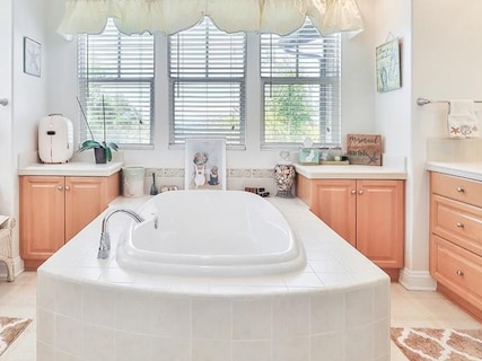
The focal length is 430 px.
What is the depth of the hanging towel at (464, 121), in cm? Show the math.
Edge pixels: (462, 99), (462, 137)
Real size ~ 25.8 cm
Size in pixels = 137 - 99 = 38 px
Depth = focal length * real size / size in pixels = 430 * 25.8 / 38 = 291.9 cm
